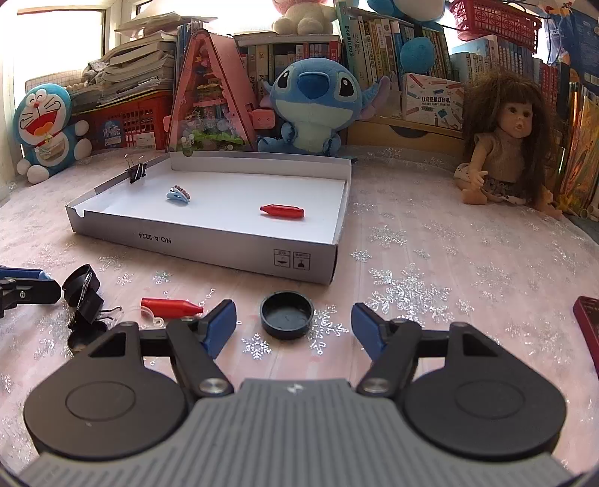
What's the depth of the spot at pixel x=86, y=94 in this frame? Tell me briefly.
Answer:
It's about 0.485 metres away.
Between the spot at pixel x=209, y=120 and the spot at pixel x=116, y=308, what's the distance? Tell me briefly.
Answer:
0.372 metres or so.
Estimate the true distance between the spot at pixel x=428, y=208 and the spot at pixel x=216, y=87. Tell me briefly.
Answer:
approx 0.385 metres
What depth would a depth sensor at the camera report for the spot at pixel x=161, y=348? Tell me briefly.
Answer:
0.079 metres from the camera.
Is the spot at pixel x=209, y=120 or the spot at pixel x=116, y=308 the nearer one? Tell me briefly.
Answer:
The spot at pixel x=116, y=308.
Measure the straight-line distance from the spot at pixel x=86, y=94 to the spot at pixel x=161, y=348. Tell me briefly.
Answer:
About 0.748 metres.
